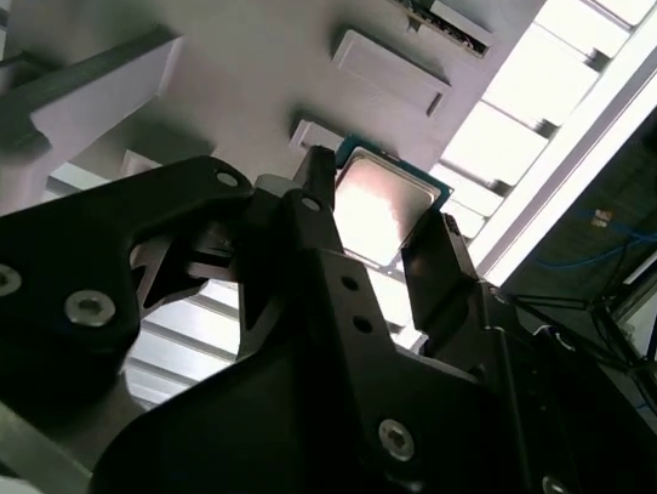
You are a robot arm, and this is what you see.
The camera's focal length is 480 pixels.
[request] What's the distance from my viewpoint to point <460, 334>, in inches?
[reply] 4.5 in
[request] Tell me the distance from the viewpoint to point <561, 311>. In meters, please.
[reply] 1.281 m
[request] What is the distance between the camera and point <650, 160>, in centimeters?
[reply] 112.4 cm
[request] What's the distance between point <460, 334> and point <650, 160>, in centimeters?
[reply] 127.9 cm
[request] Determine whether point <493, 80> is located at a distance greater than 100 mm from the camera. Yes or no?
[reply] yes
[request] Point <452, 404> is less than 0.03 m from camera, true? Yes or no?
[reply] no
